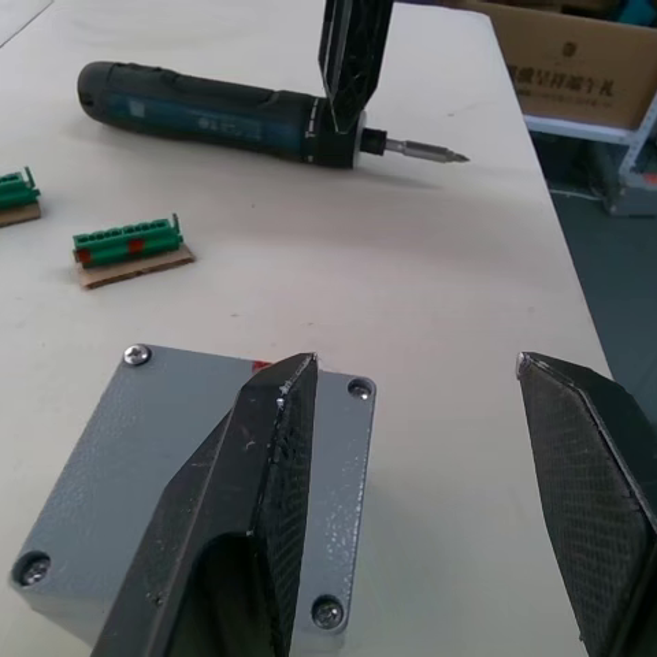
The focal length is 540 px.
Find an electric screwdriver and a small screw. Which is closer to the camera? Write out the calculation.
Electric screwdriver: pixel (130, 96), depth ≈ 30.9 cm
Small screw: pixel (137, 355), depth ≈ 15.8 cm
Comparison: 15.8 < 30.9
Closer: small screw
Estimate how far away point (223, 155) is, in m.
0.329
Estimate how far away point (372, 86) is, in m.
0.284
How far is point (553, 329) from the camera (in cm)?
26.7
